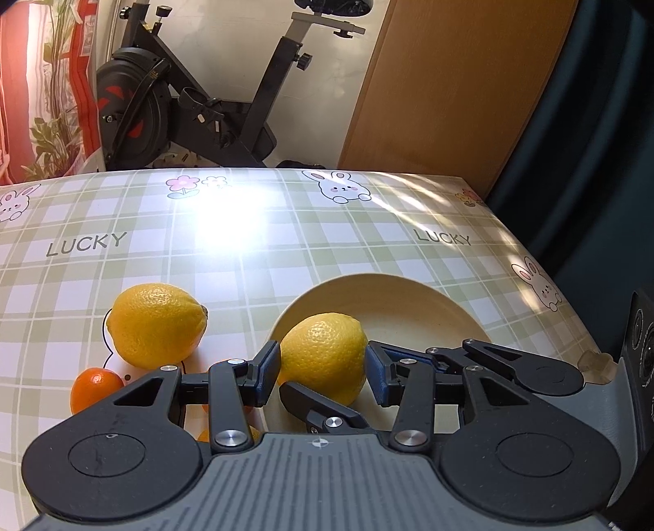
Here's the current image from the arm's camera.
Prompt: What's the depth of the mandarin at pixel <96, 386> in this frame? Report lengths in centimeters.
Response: About 12.9 centimeters

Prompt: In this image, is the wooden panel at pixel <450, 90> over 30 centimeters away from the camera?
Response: Yep

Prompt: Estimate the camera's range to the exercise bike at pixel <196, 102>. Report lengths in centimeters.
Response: About 62.6 centimeters

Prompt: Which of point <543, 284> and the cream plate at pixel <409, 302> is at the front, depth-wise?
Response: The cream plate at pixel <409, 302>

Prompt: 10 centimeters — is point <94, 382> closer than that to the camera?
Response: Nope

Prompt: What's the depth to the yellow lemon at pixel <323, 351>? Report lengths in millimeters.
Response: About 146 millimeters

